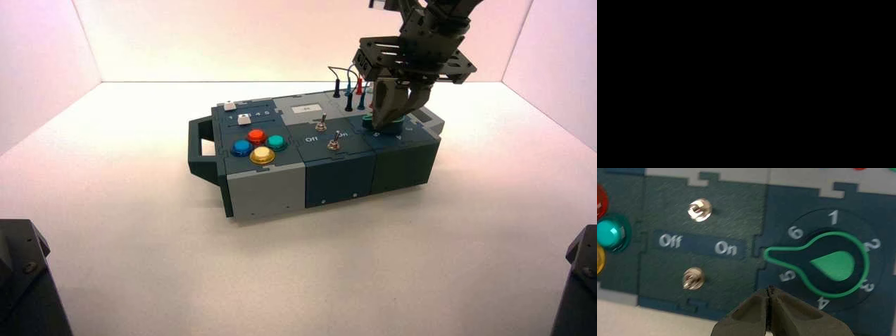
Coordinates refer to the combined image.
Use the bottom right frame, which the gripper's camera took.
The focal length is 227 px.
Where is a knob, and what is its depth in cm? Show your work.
Position in the image: (833, 264)
Opposite edges: (811, 239), (827, 297)
Span in the image = √((827 - 811)² + (297 - 239)²) = 60 px
Physical span ≈ 3.8 cm
Depth = focal length × physical span / span in the image = 227 × 3.8 / 60 = 14.4 cm
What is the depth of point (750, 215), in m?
0.167
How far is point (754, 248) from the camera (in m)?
0.168
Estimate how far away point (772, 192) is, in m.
0.163
